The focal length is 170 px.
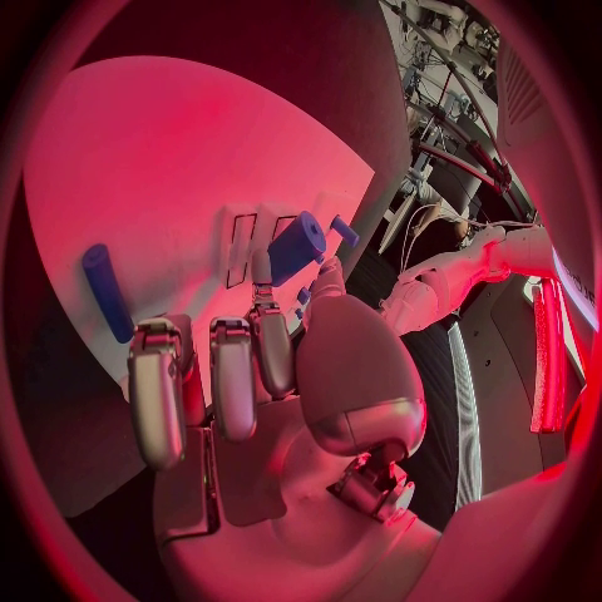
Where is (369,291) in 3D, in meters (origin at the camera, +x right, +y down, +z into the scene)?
(0.830, -0.080, 1.822)

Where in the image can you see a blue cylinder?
[109,292]

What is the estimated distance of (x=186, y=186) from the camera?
7.4 centimetres

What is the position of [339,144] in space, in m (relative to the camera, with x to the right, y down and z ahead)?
(0.046, -0.133, 0.148)

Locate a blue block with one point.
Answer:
(296,246)

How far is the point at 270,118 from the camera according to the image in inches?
3.31

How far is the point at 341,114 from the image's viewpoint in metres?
0.12

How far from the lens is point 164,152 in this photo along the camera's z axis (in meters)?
0.05

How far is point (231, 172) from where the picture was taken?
0.09 m

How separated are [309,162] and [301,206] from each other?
0.128ft

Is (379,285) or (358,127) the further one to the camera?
(379,285)

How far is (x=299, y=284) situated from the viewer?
0.28 metres

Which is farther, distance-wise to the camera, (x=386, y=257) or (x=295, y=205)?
(x=386, y=257)

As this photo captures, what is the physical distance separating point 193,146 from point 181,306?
3.78 inches

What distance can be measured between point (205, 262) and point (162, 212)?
0.05m

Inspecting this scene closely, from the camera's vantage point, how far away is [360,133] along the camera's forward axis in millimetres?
163

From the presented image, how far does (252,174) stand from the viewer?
0.338 feet

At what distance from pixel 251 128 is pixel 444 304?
0.41 m

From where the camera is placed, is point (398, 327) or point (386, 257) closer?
point (398, 327)
